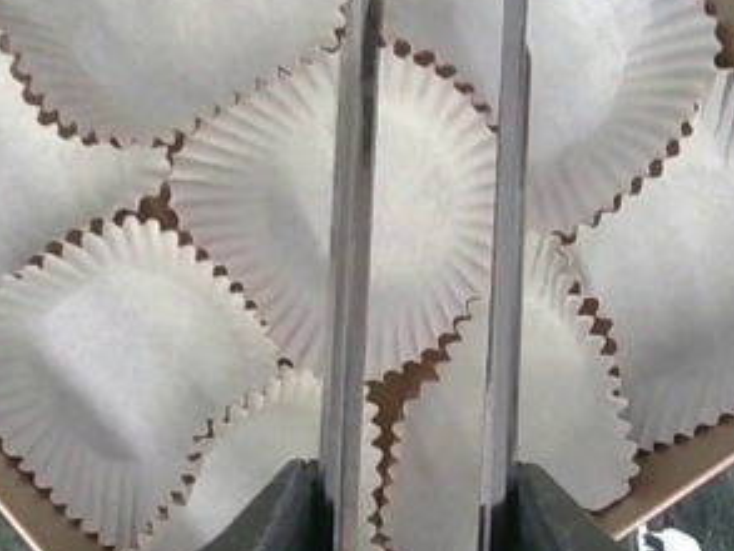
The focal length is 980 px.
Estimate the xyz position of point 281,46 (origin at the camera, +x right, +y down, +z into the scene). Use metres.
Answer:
(-0.019, -0.050, 0.224)

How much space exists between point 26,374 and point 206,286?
0.159ft

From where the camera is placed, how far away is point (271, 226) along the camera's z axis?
22.8 cm

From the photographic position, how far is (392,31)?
221mm

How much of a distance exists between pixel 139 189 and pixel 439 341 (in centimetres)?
7.8

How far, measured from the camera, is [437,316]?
0.22 metres

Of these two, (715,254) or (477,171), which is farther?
(715,254)

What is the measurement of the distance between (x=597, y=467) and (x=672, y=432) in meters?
0.02

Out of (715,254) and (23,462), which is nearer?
(23,462)

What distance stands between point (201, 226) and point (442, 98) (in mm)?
61

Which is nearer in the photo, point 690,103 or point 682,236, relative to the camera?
point 690,103

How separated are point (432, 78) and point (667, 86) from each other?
53 mm

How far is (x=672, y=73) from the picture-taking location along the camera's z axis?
0.22m

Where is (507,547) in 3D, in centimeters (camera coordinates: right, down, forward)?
(1.9, 3.7, 12.9)

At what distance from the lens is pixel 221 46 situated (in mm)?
224

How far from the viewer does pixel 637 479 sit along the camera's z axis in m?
0.22

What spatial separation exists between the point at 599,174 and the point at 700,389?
0.06 meters

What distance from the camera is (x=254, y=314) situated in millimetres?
230

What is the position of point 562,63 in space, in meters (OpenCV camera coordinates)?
(0.045, -0.048, 0.227)

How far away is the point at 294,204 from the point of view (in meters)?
0.23

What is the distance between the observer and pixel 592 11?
0.729 ft
